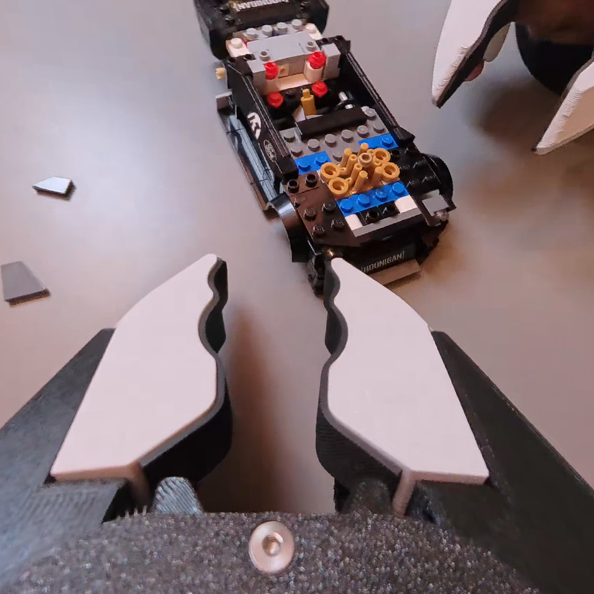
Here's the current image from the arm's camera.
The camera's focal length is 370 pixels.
viewer distance to point (362, 200) ... 151mm.
less depth (point (112, 11) vs point (156, 345)) ... Point (156, 345).
spatial distance point (29, 196) to point (426, 48) ... 234mm.
point-to-point distance point (156, 345)–point (99, 425) ... 22mm.
range to point (311, 375) ... 150mm.
